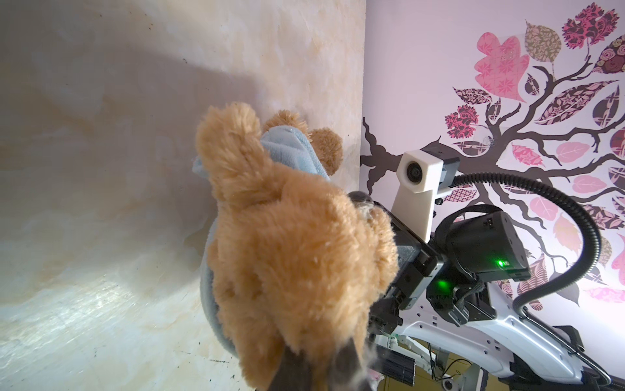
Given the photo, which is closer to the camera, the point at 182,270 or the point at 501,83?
the point at 182,270

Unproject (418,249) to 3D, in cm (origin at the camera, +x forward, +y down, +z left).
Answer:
(20.8, 5.6, -9.8)

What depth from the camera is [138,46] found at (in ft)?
0.45

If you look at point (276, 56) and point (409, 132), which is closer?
point (276, 56)

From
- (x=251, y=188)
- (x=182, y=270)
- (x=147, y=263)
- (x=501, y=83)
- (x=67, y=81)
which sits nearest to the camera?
(x=251, y=188)

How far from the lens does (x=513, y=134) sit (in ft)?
1.87

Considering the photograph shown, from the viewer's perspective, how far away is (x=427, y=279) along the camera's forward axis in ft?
0.68

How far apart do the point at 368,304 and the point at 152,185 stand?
0.15 metres

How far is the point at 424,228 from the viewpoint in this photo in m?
0.22

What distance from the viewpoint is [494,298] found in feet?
0.99

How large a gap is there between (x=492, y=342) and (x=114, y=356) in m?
0.53

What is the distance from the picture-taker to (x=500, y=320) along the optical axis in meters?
0.29

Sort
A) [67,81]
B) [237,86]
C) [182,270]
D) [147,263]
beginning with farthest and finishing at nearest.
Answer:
[237,86] > [182,270] > [147,263] > [67,81]

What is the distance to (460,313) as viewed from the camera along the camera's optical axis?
0.919 feet

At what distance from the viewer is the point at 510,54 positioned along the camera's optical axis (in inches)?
21.42

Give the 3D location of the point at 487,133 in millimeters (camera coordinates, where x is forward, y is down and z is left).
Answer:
(593, -133, -469)

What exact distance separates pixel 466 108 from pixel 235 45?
25.15 inches

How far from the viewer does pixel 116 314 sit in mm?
138

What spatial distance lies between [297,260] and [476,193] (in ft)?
2.40

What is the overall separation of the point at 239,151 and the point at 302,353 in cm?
6.6

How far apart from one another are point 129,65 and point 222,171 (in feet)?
0.37

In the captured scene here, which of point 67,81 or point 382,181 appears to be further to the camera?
point 382,181

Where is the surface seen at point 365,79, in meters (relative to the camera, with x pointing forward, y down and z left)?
(0.698, -0.320, -0.160)
